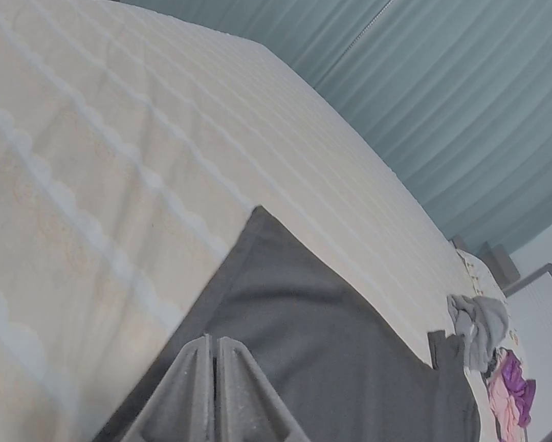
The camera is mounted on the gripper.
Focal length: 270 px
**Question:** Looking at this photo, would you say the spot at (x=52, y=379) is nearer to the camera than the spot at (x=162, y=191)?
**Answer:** Yes

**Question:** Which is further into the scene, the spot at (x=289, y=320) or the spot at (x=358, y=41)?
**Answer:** The spot at (x=358, y=41)

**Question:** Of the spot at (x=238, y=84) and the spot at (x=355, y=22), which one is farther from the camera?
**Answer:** The spot at (x=355, y=22)

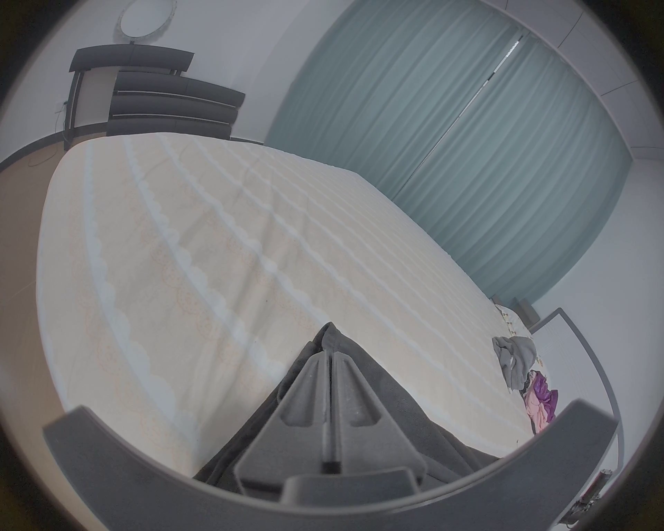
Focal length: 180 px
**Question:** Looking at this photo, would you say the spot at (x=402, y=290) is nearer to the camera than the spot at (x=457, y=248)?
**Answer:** Yes

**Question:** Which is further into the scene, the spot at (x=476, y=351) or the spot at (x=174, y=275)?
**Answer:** The spot at (x=476, y=351)

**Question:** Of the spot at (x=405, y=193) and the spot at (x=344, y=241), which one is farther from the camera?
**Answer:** The spot at (x=405, y=193)

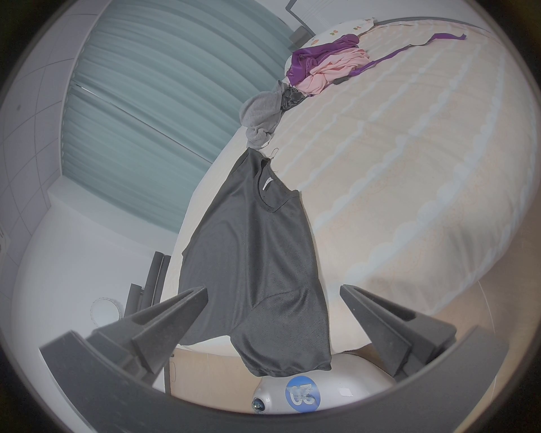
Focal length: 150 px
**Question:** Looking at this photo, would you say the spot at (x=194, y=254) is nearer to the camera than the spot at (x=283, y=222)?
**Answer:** No

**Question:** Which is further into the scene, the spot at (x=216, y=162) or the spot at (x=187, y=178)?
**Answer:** The spot at (x=187, y=178)

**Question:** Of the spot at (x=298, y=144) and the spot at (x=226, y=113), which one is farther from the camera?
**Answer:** The spot at (x=226, y=113)

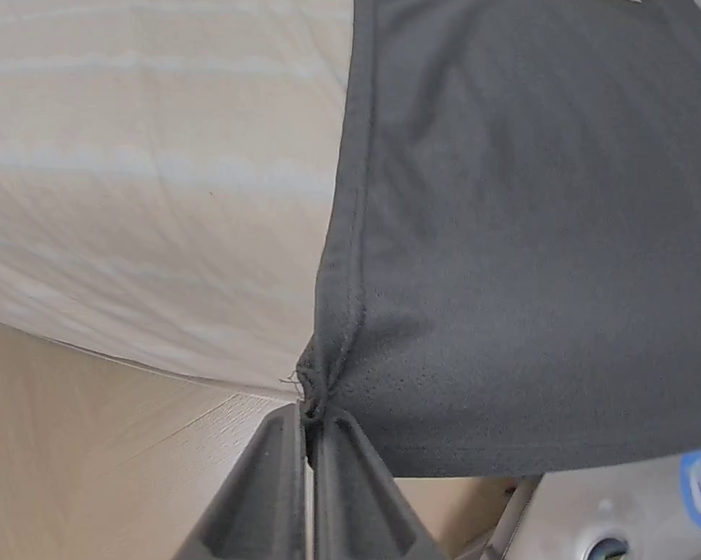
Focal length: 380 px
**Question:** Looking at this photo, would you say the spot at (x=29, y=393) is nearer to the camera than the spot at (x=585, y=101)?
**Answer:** No

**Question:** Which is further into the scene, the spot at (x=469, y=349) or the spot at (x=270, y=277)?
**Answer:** The spot at (x=270, y=277)

